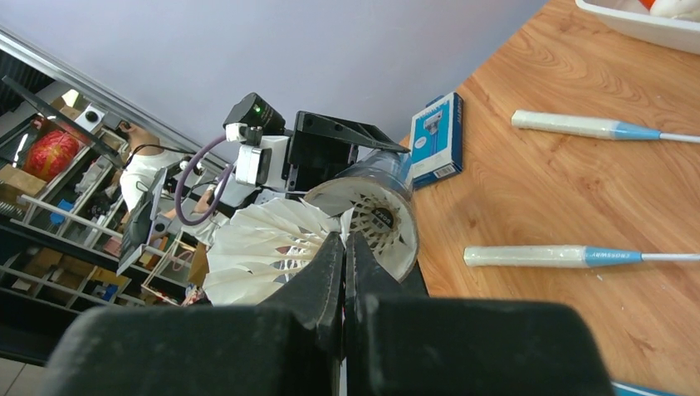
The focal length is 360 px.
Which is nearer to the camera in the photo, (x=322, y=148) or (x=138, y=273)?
(x=322, y=148)

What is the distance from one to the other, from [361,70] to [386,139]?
0.45 meters

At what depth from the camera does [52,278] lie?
393.1 centimetres

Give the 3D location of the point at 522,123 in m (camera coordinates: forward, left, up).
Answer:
(0.565, -0.274, 0.119)

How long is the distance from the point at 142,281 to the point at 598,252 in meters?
5.07

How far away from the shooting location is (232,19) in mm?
717

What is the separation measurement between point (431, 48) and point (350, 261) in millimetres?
785

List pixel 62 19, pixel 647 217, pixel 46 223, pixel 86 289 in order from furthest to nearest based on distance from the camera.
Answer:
pixel 86 289 > pixel 46 223 > pixel 62 19 > pixel 647 217

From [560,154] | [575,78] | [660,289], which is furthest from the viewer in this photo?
[575,78]

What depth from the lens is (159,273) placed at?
14.004 ft

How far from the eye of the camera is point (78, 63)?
29.25 inches

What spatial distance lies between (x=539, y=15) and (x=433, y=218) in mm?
459

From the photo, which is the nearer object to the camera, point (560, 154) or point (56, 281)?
point (560, 154)

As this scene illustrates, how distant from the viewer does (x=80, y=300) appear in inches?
163.63

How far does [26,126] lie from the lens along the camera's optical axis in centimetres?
356.7

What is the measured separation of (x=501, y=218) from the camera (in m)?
0.53

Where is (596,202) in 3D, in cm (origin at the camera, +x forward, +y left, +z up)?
(43.5, -30.2, -0.5)

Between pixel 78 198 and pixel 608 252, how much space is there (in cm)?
479.0

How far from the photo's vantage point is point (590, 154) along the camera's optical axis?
0.47 m

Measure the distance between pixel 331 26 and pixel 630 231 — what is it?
632mm

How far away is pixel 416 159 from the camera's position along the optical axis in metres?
0.72

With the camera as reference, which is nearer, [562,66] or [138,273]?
[562,66]

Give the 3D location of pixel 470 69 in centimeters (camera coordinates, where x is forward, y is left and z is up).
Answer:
(82.4, -27.9, 29.9)
